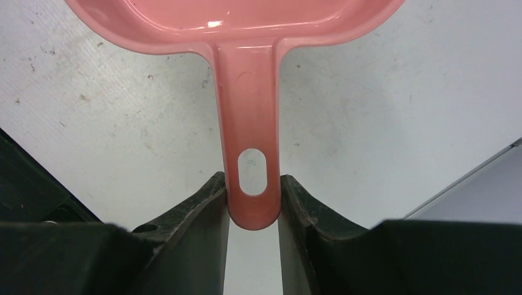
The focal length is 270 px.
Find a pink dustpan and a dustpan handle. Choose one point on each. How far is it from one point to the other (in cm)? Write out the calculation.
Pink dustpan: pixel (242, 33), depth ≈ 12.7 cm
Dustpan handle: pixel (245, 64), depth ≈ 11.3 cm
Difference in the image plane ≈ 2.0 cm
Depth difference = 12.7 - 11.3 = 1.4 cm
Total distance = sqrt(difference in the image plane^2 + depth difference^2) = sqrt(2.0^2 + 1.4^2) = 2.4 cm
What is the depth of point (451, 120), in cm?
40.9
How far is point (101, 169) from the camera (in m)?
0.342
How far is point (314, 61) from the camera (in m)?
0.348
